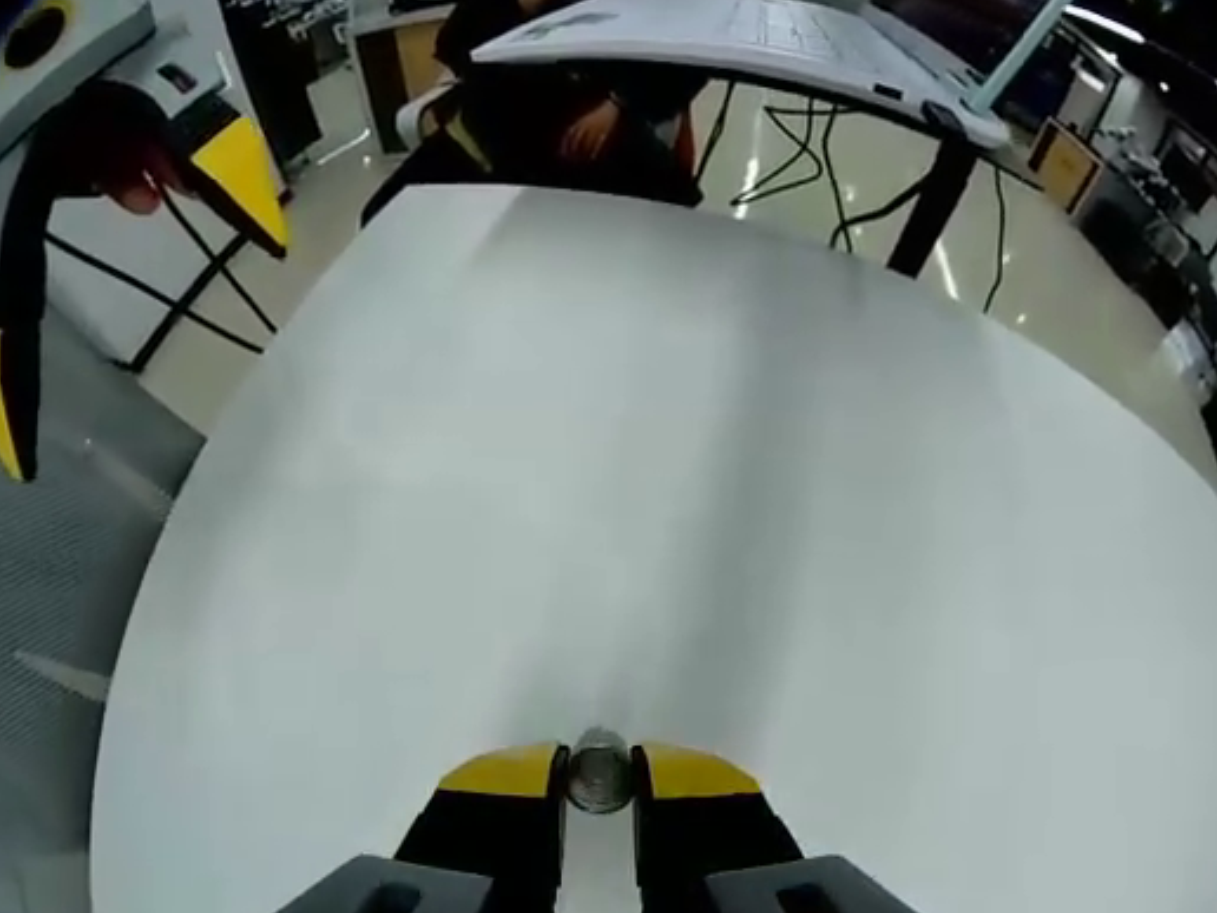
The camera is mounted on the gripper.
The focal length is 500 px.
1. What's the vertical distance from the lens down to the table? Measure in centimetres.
18.8
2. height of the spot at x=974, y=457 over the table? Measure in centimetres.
0.0
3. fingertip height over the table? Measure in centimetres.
4.9
